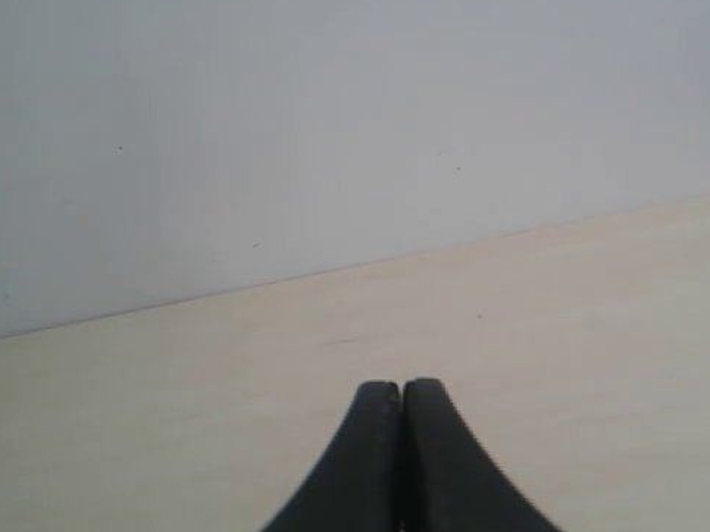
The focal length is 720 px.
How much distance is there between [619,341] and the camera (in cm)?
49.6

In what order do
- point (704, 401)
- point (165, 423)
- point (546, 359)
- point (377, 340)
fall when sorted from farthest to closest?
point (377, 340) > point (165, 423) > point (546, 359) > point (704, 401)

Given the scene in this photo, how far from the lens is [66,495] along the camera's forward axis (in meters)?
0.48

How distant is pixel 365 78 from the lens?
58.6cm

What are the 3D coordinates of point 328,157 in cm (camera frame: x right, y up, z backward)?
(-2.3, 9.3, -62.4)

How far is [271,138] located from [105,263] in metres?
0.20

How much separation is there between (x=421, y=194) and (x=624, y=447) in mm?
304

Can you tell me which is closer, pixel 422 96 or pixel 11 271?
pixel 422 96

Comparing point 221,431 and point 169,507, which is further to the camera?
point 221,431

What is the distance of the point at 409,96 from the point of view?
0.60 metres

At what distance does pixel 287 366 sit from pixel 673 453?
0.923ft

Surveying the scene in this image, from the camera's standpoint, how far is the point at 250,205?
2.119ft

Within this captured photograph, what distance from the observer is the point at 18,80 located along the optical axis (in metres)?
0.58

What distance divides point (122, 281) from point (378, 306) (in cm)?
24.5

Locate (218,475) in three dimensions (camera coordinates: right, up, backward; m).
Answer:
(-0.085, -0.131, -0.468)

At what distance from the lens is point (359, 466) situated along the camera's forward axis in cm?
8.9

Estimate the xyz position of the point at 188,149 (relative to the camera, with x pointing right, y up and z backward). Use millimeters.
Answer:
(-140, 99, -616)

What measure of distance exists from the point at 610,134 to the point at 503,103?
0.336ft

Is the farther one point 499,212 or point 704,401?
point 499,212

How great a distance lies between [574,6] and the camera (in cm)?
56.0

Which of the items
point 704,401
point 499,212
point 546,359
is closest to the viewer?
point 704,401

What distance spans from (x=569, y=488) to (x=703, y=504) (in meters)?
0.07

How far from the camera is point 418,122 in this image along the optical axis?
60.9cm
